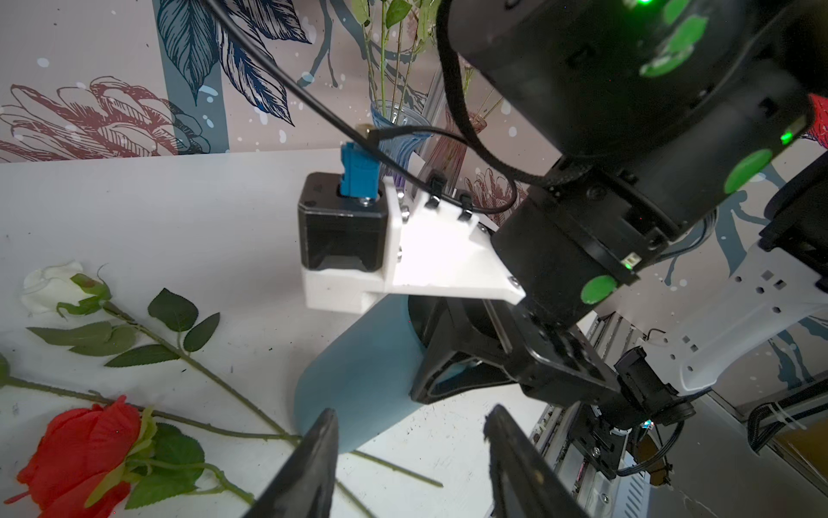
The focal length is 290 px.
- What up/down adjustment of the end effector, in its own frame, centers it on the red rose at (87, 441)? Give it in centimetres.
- Move the gripper 13.0 cm down.
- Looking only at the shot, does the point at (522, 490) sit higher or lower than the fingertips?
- The point at (522, 490) is lower in the shot.
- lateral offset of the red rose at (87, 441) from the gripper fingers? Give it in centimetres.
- About 24.3 cm left.
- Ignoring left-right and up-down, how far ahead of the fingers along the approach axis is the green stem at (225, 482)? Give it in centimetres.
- 8.7 cm forward.
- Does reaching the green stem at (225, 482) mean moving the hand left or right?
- It's left for the green stem at (225, 482).
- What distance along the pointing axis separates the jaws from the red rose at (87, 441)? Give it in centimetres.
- 7.8 cm.
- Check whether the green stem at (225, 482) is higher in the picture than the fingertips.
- No.
